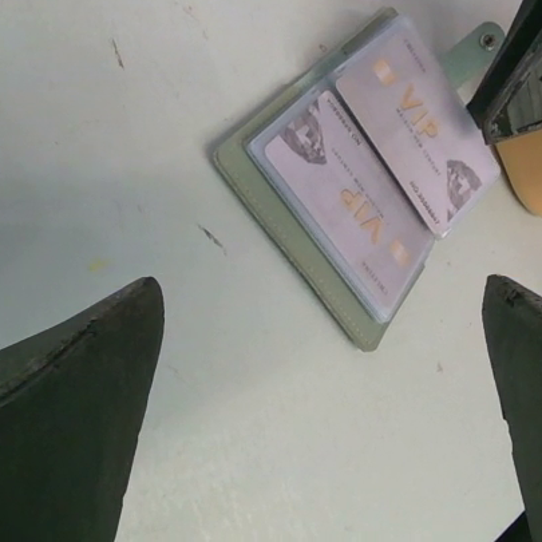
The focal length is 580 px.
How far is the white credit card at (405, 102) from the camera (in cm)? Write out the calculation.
Actual size ≈ 9.7 cm
Edges: (367, 45), (473, 205)
Size in the image = √((473 - 367)² + (205 - 45)²) = 192 px
Distance = focal length × actual size / size in the image = 580 × 9.7 / 192 = 29.3 cm
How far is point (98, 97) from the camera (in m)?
0.189
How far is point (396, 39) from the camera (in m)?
0.287
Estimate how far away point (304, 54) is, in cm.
26.2
